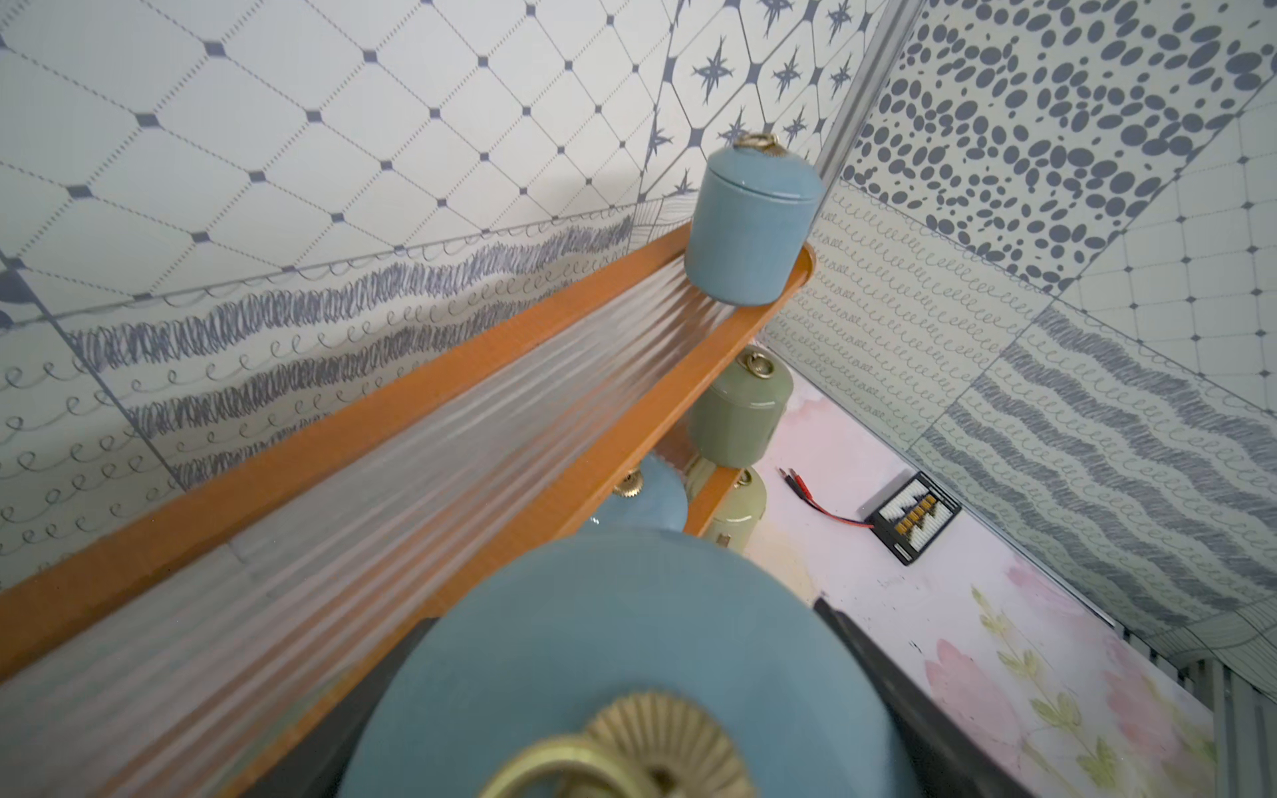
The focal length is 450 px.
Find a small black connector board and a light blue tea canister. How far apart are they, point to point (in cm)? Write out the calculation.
Small black connector board: pixel (920, 511), depth ≈ 59.8 cm
Light blue tea canister: pixel (760, 187), depth ≈ 26.0 cm
Difference in the image plane ≈ 40.8 cm
Depth difference = 59.8 − 26.0 = 33.8 cm
Straight-line distance = √(difference in the image plane² + depth difference²) = √(40.8² + 33.8²) = 53.0 cm
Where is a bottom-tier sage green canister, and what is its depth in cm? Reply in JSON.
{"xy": [742, 508], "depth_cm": 42.5}
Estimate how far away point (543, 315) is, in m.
0.26
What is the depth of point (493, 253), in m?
0.38
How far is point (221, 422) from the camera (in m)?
0.31
